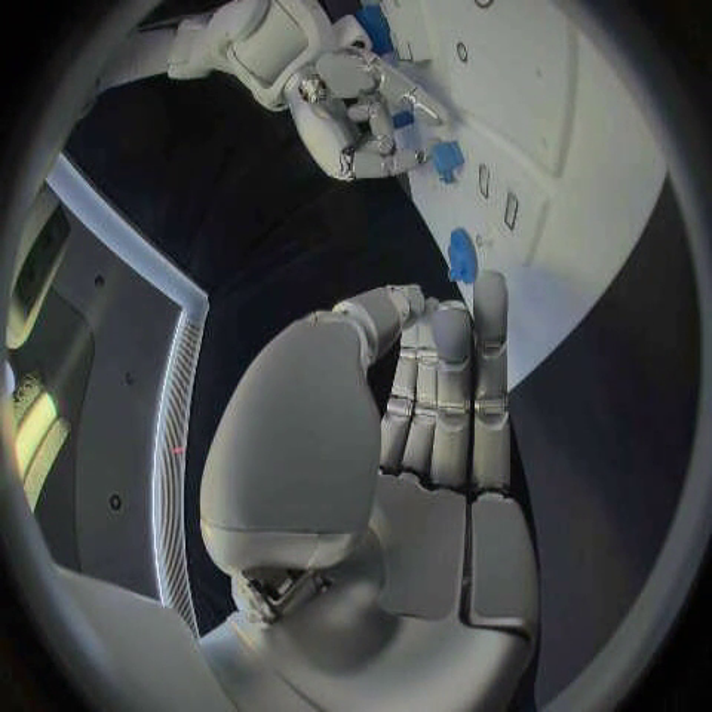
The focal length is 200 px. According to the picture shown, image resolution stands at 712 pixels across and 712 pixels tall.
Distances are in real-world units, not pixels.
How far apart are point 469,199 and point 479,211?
0.070 feet

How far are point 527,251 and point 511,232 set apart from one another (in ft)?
0.063

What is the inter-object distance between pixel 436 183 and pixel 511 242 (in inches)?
6.43

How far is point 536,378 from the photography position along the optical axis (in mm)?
145

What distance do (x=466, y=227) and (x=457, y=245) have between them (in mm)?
22

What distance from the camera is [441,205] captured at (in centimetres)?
24.9

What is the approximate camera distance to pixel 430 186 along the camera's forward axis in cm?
25.3

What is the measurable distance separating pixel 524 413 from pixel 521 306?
4.20 inches

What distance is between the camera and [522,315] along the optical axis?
0.146 metres

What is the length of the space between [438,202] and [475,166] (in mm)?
140

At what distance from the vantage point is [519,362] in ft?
0.564

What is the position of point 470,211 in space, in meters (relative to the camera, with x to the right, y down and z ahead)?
(0.123, -0.127, 0.176)

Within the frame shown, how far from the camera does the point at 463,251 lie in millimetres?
213

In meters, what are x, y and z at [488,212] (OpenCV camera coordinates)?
(0.116, -0.103, 0.138)

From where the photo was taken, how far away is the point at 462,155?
0.454 ft

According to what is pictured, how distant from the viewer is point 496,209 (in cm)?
12.5

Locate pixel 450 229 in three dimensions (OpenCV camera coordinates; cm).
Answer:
(13.6, -15.1, 25.4)

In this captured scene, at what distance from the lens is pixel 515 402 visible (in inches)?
7.86
